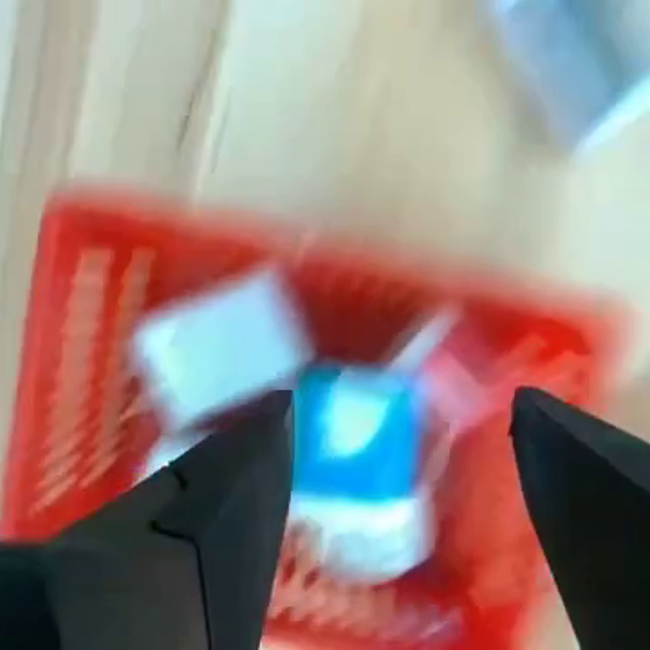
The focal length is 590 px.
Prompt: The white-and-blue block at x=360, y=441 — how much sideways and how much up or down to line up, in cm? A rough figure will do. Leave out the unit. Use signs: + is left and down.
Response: (1, 3)

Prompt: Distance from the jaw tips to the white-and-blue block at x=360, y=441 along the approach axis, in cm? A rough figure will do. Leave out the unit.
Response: 4

